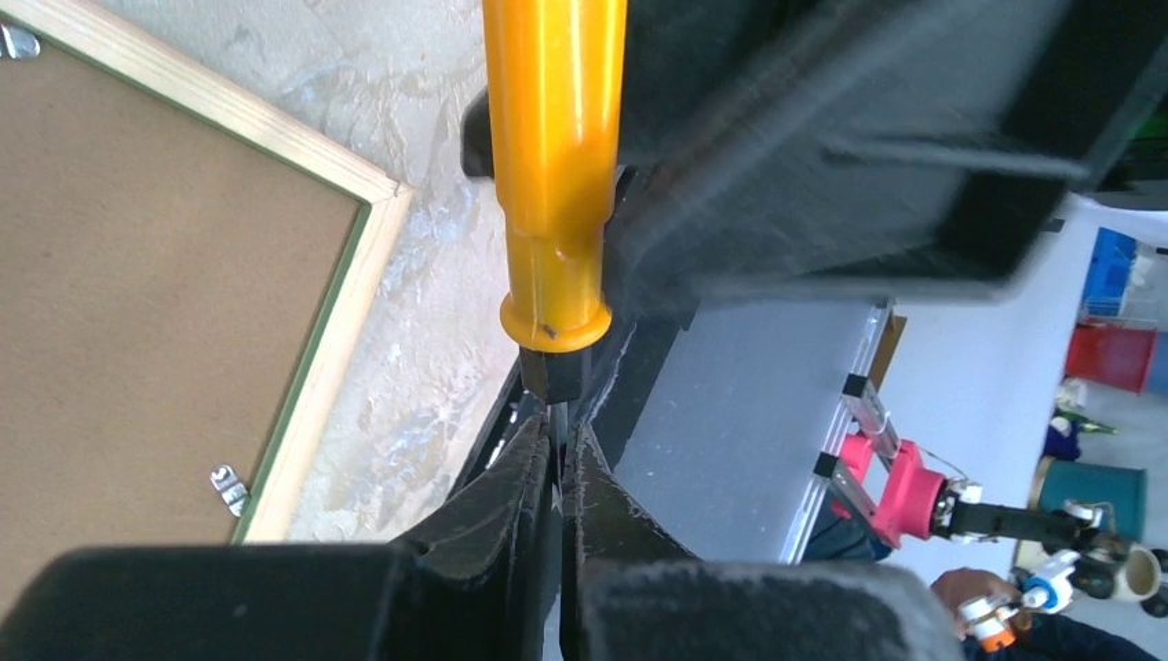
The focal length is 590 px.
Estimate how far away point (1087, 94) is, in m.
0.088
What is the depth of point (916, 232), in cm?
10.4
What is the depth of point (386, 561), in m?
0.035
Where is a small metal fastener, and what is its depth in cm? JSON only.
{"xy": [225, 481], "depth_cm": 22.2}
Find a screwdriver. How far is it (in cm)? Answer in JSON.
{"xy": [553, 37], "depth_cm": 6.8}
